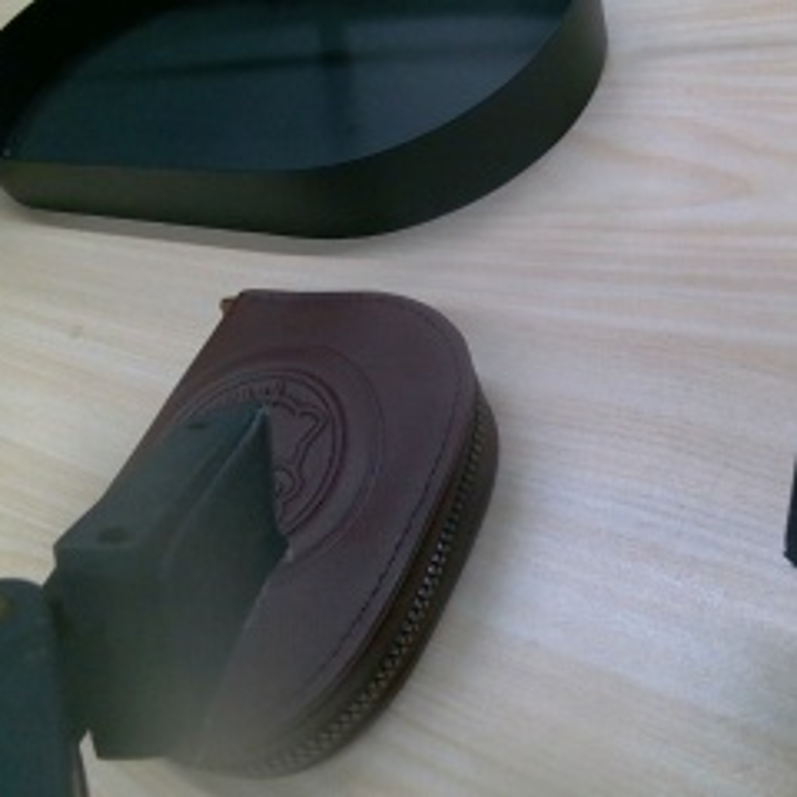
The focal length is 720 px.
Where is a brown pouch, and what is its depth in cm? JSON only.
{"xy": [347, 360], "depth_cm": 17.1}
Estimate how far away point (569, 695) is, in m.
0.143
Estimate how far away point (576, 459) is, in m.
0.169
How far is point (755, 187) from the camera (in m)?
0.195
